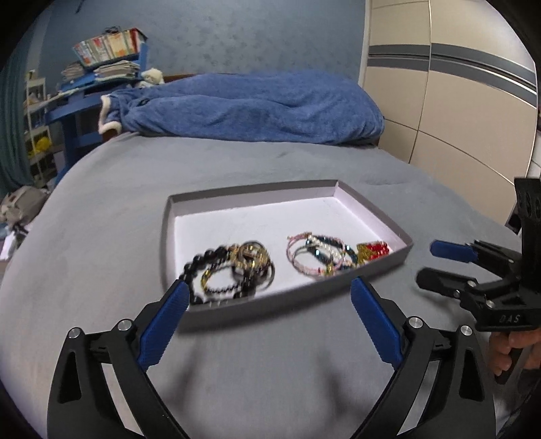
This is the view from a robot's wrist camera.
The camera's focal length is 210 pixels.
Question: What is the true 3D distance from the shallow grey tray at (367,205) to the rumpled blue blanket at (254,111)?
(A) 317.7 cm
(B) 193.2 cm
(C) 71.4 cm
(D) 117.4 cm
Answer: (C) 71.4 cm

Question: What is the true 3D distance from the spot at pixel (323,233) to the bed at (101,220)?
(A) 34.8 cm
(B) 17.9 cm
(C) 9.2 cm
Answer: (A) 34.8 cm

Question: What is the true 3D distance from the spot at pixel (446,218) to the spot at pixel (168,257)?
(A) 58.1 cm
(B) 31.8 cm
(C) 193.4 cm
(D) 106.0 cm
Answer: (A) 58.1 cm

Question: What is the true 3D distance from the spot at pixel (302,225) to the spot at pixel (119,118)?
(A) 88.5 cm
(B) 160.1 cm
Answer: (A) 88.5 cm

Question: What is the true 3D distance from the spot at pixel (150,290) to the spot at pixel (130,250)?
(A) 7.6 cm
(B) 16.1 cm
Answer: (A) 7.6 cm

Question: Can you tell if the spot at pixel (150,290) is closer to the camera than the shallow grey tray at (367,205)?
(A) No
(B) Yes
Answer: (B) Yes

